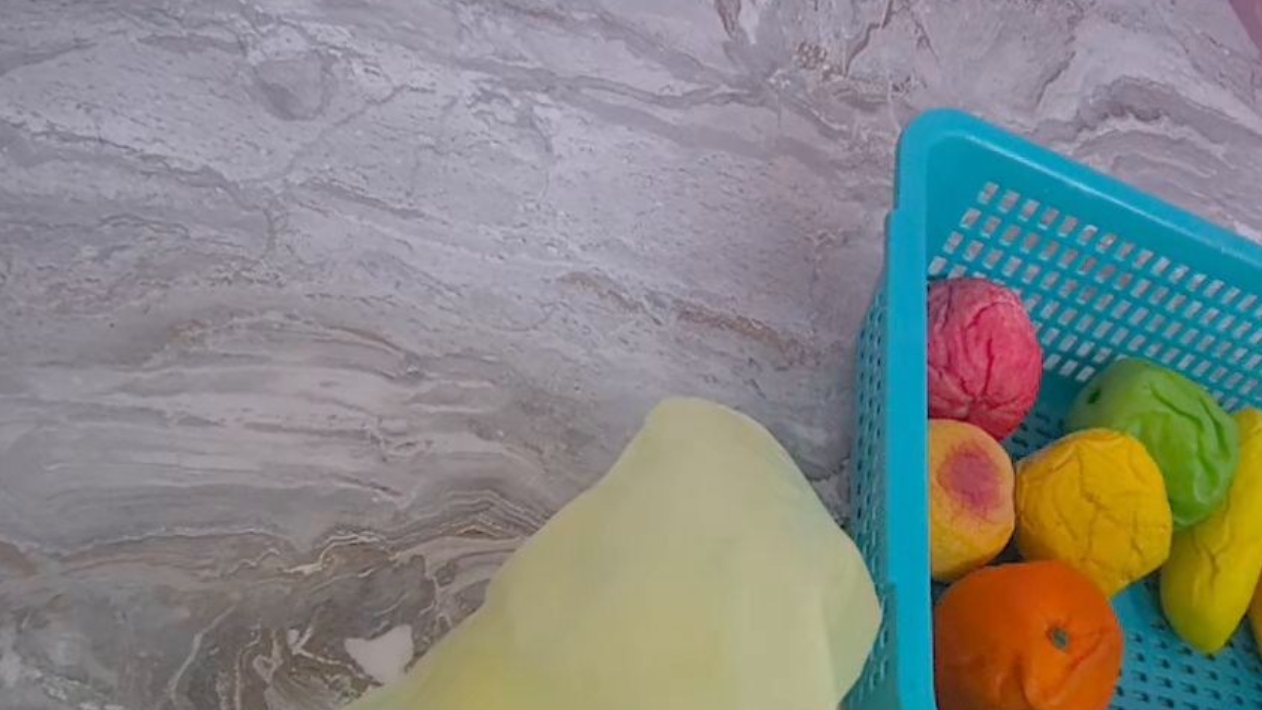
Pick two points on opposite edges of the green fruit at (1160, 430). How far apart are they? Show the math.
True size: about 7.5 cm
Edges: (1098, 375), (1227, 489)
Size in pixels = sqrt((1227 - 1098)^2 + (489 - 375)^2) = 172 px
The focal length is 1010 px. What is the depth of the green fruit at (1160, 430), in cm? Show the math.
Distance = focal length * true size / size in pixels = 1010 * 7.5 / 172 = 44.0 cm
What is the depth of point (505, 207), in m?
0.43
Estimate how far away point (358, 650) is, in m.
0.34
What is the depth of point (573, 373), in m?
0.41
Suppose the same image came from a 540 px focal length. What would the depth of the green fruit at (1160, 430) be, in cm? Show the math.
Distance = focal length * true size / size in pixels = 540 * 7.5 / 172 = 23.5 cm
